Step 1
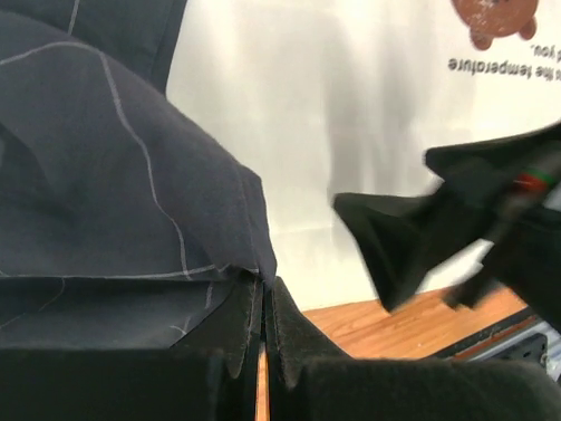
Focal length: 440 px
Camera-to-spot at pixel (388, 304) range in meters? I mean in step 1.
The depth at the spot at pixel (388, 304) is 0.230 m.
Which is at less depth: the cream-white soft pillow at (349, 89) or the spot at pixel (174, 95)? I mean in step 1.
Of the cream-white soft pillow at (349, 89) and the spot at pixel (174, 95), the one in front from the camera's view is the spot at pixel (174, 95).
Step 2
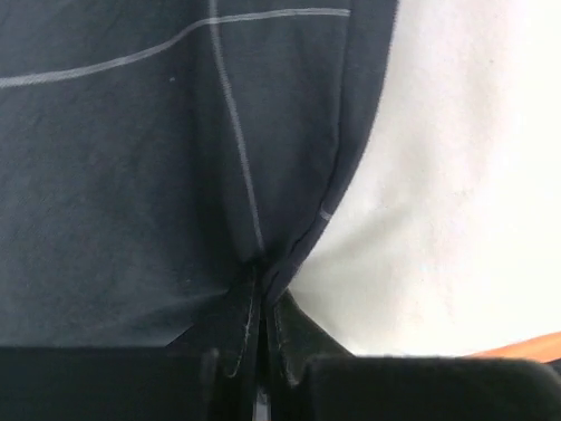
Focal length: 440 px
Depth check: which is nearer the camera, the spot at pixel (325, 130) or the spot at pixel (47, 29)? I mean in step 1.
Of the spot at pixel (325, 130) and the spot at pixel (47, 29), the camera is closer to the spot at pixel (47, 29).
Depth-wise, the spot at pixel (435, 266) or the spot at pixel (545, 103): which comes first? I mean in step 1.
Of the spot at pixel (545, 103) and the spot at pixel (435, 266), the one nearer the lens is the spot at pixel (435, 266).
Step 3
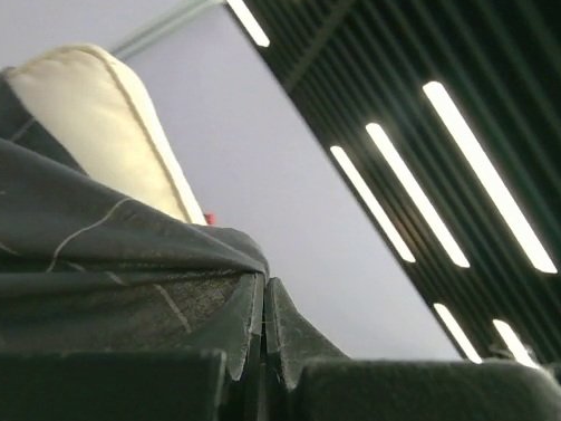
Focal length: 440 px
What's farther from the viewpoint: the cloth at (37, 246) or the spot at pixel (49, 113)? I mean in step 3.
Depth comparison of the cloth at (37, 246) and the spot at pixel (49, 113): the farther is the spot at pixel (49, 113).
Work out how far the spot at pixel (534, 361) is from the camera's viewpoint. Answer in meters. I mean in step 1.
The distance from the camera to the spot at pixel (534, 361) is 0.587 m.
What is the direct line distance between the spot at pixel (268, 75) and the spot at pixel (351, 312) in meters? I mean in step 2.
The distance of the spot at pixel (268, 75) from the spot at pixel (351, 312) is about 0.082 m.
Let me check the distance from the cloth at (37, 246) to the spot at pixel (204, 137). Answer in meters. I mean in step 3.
The cloth at (37, 246) and the spot at pixel (204, 137) are 0.748 m apart.
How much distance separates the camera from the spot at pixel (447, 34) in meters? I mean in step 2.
The camera sees the spot at pixel (447, 34) at a depth of 0.129 m.
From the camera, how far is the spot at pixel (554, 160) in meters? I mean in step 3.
The spot at pixel (554, 160) appears at a camera distance of 1.813 m.
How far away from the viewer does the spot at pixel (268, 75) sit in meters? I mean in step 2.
Relative to the camera, the spot at pixel (268, 75) sits at a depth of 0.120 m.
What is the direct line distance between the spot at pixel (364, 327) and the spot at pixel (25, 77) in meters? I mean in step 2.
Going straight from the spot at pixel (364, 327) to the spot at pixel (25, 77) covers 0.129 m.
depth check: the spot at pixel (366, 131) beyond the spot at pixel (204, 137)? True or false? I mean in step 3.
true
